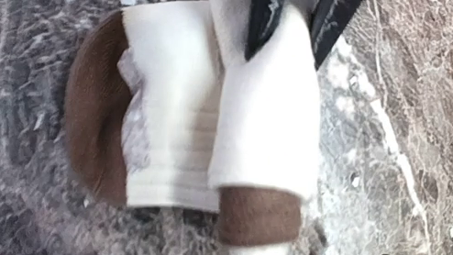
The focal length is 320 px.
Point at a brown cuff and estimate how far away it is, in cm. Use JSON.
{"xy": [257, 216], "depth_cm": 7.3}
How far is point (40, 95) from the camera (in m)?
0.101
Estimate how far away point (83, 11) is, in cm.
10.7
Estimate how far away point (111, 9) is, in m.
0.109
